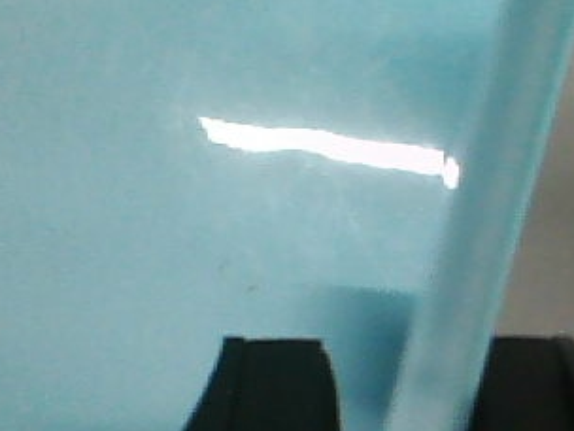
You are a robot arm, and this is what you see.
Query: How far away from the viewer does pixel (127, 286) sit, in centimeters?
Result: 18.7 centimeters
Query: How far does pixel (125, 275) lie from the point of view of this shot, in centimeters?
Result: 18.7 centimeters
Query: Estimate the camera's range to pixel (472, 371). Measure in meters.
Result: 0.103 meters
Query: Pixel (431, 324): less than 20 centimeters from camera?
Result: Yes
